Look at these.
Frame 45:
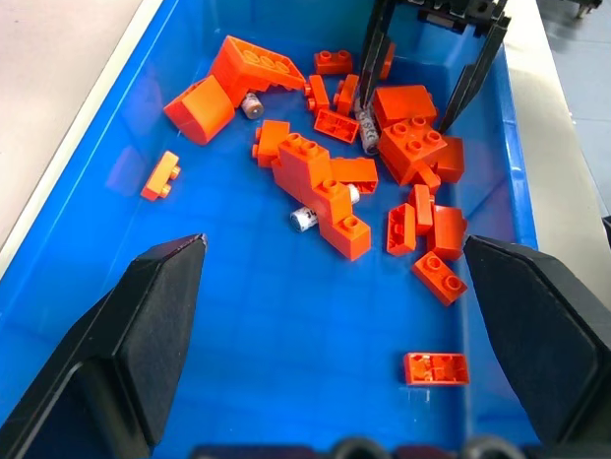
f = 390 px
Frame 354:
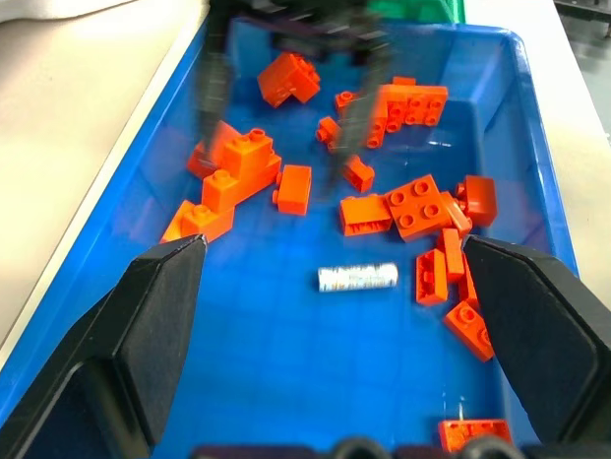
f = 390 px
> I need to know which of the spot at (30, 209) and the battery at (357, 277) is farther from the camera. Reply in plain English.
Of the pair the spot at (30, 209) and the battery at (357, 277), the one farther out is the spot at (30, 209).
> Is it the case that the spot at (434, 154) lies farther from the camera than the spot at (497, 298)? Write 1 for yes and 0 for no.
1
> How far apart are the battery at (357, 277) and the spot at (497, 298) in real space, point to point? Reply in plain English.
Going straight from the battery at (357, 277) to the spot at (497, 298) covers 12.8 cm.
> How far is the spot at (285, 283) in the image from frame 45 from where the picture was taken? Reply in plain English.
The spot at (285, 283) in the image from frame 45 lies at roughly 21.7 cm from the camera.
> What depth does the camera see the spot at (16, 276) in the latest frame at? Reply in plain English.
The spot at (16, 276) in the latest frame lies at roughly 23.1 cm from the camera.
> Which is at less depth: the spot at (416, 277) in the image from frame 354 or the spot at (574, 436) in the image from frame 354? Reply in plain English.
In the depth comparison of the spot at (416, 277) in the image from frame 354 and the spot at (574, 436) in the image from frame 354, the closer one is the spot at (574, 436) in the image from frame 354.
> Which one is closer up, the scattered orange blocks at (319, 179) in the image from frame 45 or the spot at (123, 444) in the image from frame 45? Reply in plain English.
Comparing the scattered orange blocks at (319, 179) in the image from frame 45 and the spot at (123, 444) in the image from frame 45, the smaller distance from the camera belongs to the spot at (123, 444) in the image from frame 45.
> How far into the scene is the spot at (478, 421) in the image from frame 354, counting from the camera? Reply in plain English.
The depth of the spot at (478, 421) in the image from frame 354 is 17.4 cm.
